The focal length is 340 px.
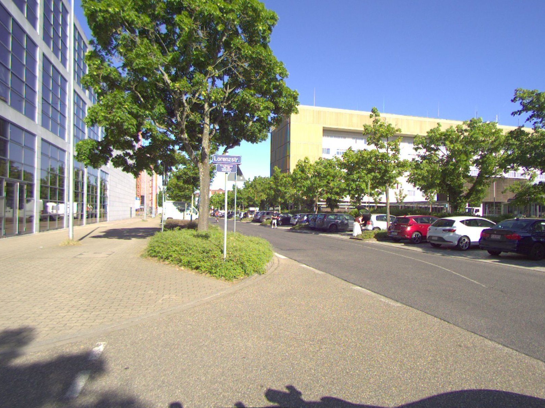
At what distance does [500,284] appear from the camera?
25.0ft

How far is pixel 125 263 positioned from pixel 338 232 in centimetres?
1795

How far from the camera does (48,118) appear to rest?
2019 cm

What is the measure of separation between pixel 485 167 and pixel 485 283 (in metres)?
22.1

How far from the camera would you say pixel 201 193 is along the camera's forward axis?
12.8 m

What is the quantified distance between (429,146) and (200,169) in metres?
22.5

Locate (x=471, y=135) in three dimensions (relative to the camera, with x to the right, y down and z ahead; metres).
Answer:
(14.85, -4.91, 25.60)

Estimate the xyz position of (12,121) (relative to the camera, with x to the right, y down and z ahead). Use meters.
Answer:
(-12.49, -3.81, 15.70)

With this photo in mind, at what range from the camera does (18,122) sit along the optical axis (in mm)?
16243

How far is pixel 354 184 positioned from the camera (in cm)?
4092

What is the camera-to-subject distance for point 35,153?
1835 cm

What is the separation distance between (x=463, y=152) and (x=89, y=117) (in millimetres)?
26695

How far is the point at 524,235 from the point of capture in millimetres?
12316

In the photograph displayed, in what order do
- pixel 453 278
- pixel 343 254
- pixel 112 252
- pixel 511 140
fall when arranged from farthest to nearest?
pixel 511 140
pixel 343 254
pixel 112 252
pixel 453 278

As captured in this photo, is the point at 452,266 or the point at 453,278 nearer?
the point at 453,278

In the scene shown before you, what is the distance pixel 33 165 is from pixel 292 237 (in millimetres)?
14747

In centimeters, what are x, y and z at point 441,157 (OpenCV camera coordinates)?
(1383, -363, 2809)

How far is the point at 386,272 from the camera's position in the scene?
855cm

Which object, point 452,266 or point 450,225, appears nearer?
point 452,266

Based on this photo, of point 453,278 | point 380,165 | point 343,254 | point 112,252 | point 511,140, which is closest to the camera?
point 453,278

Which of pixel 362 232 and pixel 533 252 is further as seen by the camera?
pixel 362 232

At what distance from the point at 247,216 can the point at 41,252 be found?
156 feet

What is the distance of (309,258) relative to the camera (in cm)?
1072
